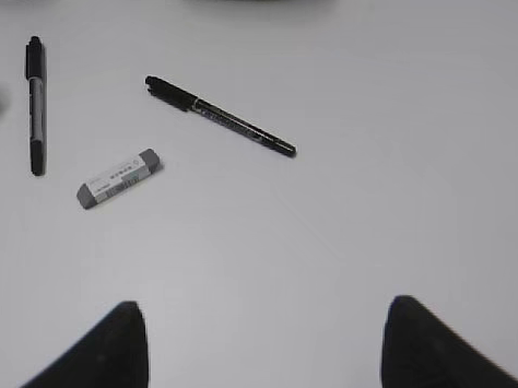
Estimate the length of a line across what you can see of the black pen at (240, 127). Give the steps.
Actual size ≈ 13.6 cm
Endpoints: (147, 82), (295, 154)
Apparent size = √((295 − 147)² + (154 − 82)²) = 165 px
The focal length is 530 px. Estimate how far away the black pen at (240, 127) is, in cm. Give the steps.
Depth = focal length × actual size / apparent size = 530 × 13.6 / 165 = 43.7 cm
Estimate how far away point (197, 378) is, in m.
0.333
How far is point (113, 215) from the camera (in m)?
0.388
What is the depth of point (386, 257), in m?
0.368
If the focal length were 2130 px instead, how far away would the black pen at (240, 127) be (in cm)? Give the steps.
Depth = focal length × actual size / apparent size = 2130 × 13.6 / 165 = 175.6 cm
